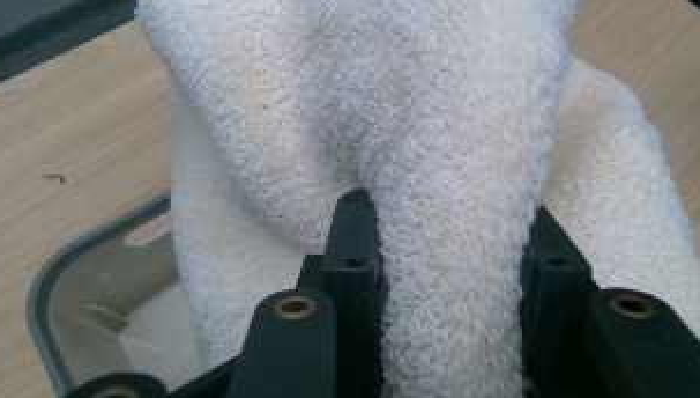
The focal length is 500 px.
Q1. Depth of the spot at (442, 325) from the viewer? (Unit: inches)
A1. 3.1 in.

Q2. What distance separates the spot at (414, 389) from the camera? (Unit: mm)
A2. 79 mm.

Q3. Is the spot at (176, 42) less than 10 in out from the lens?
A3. Yes.

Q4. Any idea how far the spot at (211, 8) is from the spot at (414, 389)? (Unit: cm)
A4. 10.5 cm.

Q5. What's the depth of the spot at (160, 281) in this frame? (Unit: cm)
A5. 35.8 cm.

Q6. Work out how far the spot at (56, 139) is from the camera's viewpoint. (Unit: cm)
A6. 43.1 cm.

